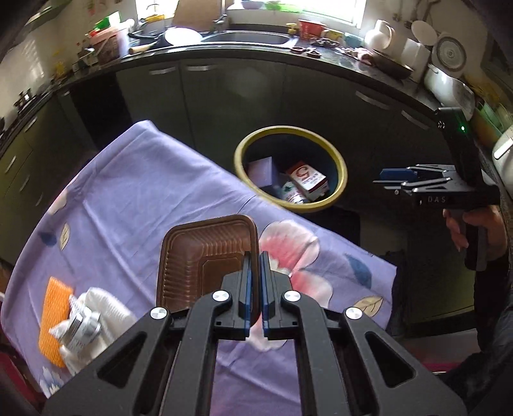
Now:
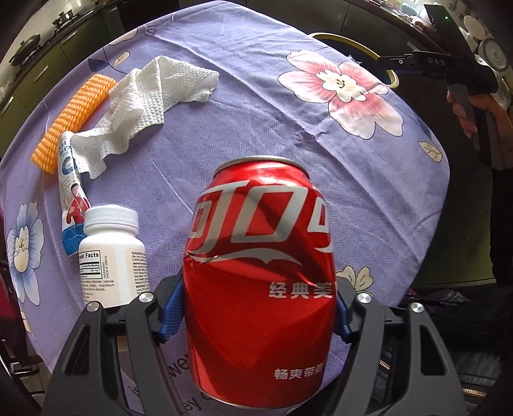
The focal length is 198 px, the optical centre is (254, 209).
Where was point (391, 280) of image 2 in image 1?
out of view
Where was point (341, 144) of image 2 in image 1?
[252, 364]
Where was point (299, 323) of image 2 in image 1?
out of view
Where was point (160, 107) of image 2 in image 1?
hidden
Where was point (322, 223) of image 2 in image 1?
out of view
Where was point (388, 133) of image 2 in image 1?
hidden
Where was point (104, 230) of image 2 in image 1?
out of view
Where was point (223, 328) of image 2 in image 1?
out of view
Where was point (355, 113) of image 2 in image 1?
hidden
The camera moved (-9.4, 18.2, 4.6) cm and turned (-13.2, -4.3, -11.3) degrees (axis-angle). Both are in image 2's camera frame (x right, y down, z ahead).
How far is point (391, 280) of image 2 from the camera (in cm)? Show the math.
In image 1: out of view, so can't triangulate
Depth ≈ 12.4 cm
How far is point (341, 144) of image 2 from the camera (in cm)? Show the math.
In image 1: (252, 364)
Lens distortion: too large to triangulate
Depth ≈ 15.5 cm
